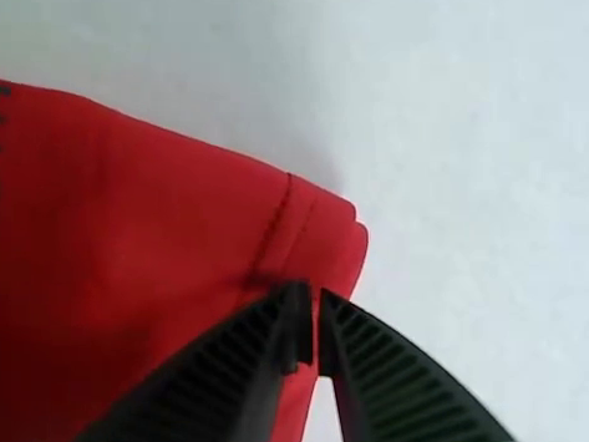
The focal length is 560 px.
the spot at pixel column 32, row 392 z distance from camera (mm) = 143
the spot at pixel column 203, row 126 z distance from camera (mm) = 146
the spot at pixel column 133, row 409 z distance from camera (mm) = 92
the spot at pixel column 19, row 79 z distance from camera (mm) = 145
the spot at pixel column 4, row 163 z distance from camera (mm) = 132
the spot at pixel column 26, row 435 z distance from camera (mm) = 146
